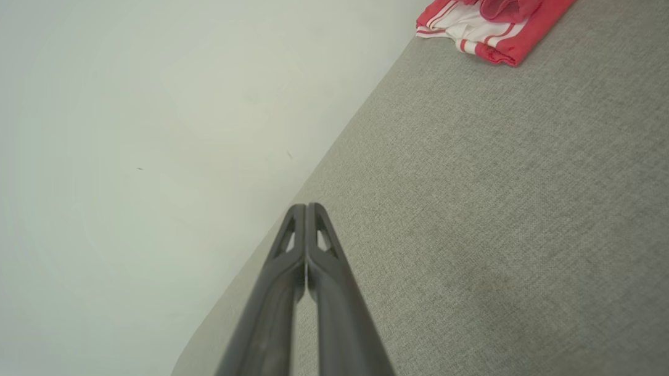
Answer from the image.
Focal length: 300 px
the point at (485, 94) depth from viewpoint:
0.245 meters.
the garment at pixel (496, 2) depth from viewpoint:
0.218 meters.
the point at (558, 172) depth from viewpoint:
0.168 meters.
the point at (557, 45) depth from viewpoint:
0.213 meters.
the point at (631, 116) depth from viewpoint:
0.153 meters.
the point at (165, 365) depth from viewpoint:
0.835 meters.
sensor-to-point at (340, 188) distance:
0.385 meters.
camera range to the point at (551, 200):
0.163 meters.
